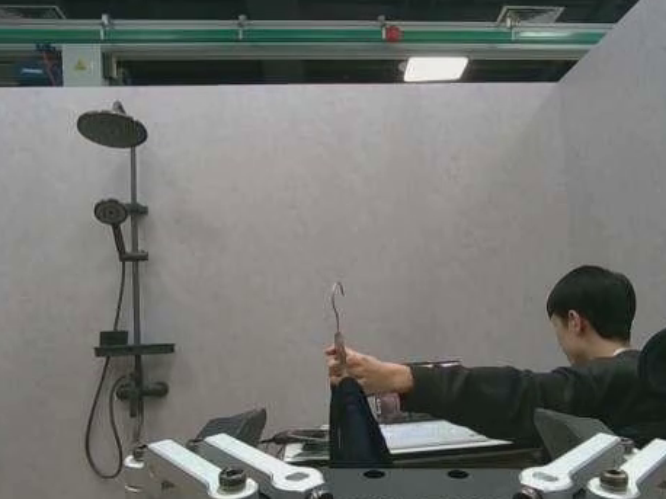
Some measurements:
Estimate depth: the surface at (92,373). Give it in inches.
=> The camera is 89.9 in from the surface at (92,373).
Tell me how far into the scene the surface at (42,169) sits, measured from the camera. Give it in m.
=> 2.388 m from the camera.
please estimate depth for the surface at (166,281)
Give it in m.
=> About 2.345 m from the camera.
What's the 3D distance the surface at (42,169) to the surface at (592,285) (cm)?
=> About 211.7 cm, straight-line.
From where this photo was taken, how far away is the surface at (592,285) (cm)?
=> 131.2 cm.
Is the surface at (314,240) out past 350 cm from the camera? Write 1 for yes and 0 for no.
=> 0
